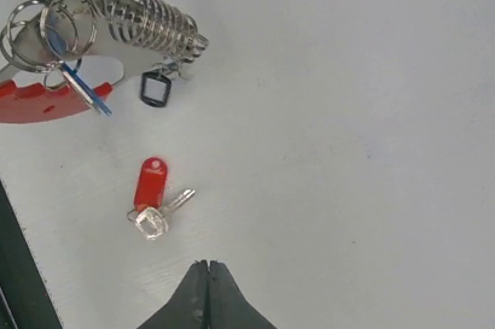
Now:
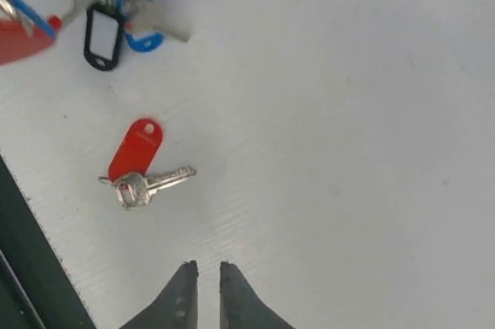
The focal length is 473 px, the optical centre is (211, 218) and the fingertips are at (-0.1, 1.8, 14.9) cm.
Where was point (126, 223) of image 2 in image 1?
[101, 254]
